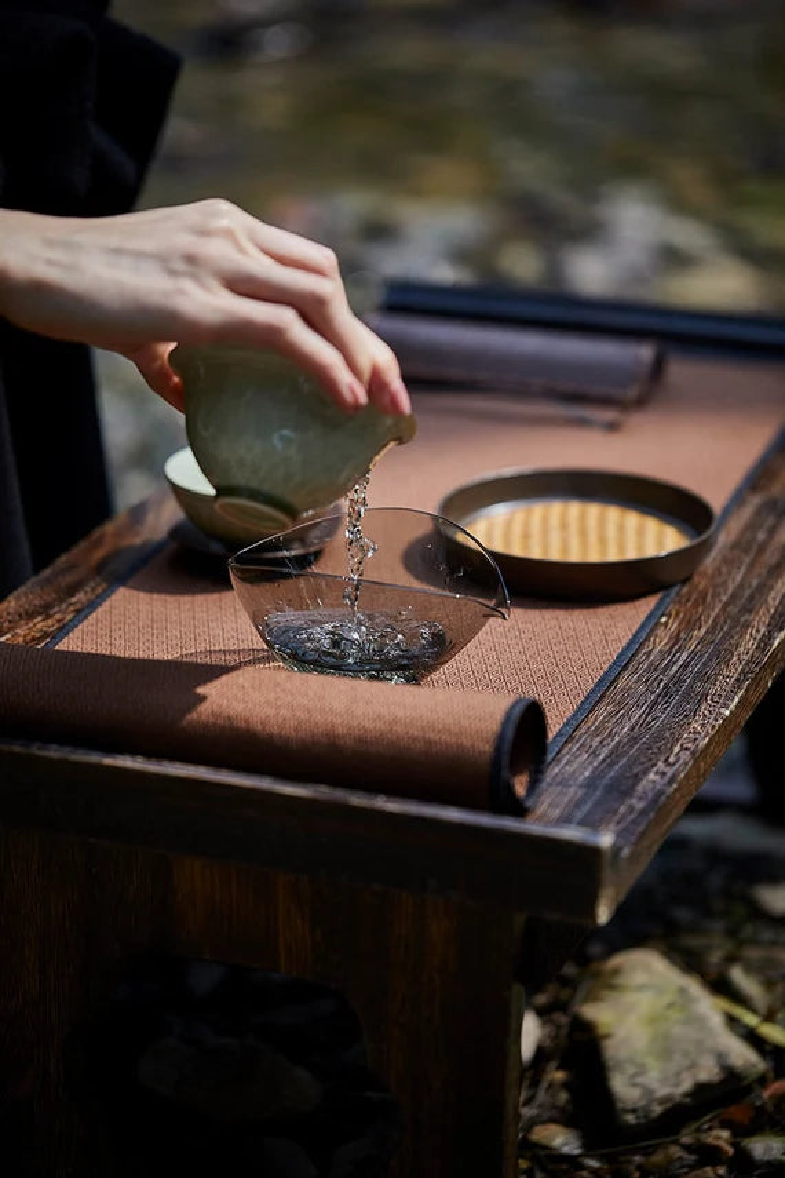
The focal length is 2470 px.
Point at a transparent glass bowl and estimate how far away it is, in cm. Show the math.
Pixel: (375, 606)
Edges: (240, 595), (507, 593)
Apparent size = √((507 - 240)² + (595 - 593)²) = 267 px
Real size ≈ 11.4 cm
Depth = focal length × real size / apparent size = 2470 × 11.4 / 267 = 105.5 cm
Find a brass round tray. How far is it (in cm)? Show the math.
Pixel: (584, 531)
Edges: (441, 514), (711, 542)
Apparent size = √((711 - 441)² + (542 - 514)²) = 271 px
Real size ≈ 13.4 cm
Depth = focal length × real size / apparent size = 2470 × 13.4 / 271 = 122.1 cm
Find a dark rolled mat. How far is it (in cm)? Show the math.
Pixel: (521, 358)
Edges: (369, 325), (658, 375)
Apparent size = √((658 - 369)² + (375 - 325)²) = 293 px
Real size ≈ 17.2 cm
Depth = focal length × real size / apparent size = 2470 × 17.2 / 293 = 145.0 cm
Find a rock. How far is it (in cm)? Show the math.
Pixel: (658, 1040)
Edges: (597, 966), (709, 1100)
Apparent size = √((709 - 597)² + (1100 - 966)²) = 175 px
Real size ≈ 9.1 cm
Depth = focal length × real size / apparent size = 2470 × 9.1 / 175 = 128.4 cm
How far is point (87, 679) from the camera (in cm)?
97.8
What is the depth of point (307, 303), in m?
0.928
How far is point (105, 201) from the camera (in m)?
1.337
